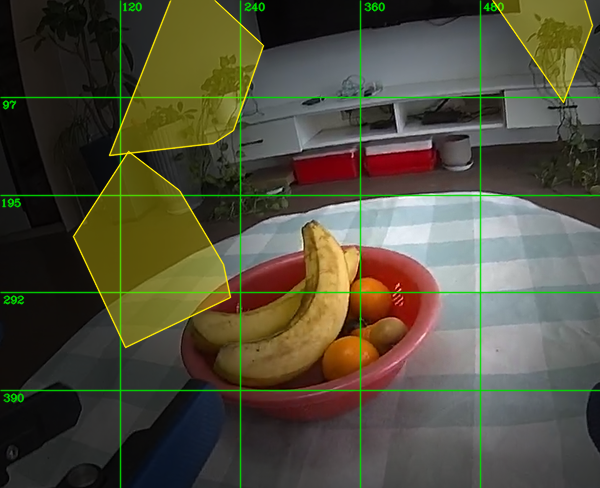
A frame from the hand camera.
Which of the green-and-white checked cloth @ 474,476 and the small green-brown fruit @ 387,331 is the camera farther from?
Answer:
My answer is the small green-brown fruit.
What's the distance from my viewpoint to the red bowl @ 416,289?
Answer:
Depth: 0.32 m.
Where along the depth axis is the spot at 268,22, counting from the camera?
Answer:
It's roughly 2.16 m from the lens.
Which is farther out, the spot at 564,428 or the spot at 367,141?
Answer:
The spot at 367,141, I'd say.
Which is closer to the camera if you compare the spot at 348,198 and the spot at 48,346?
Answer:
The spot at 48,346 is nearer.
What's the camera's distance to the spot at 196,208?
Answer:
The camera is 2.49 m from the spot at 196,208.
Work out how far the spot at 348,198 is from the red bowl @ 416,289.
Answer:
1.75 m
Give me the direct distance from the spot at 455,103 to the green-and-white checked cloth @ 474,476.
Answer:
The distance is about 2.12 m.
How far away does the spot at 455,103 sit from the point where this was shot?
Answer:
Estimated at 2.04 m.
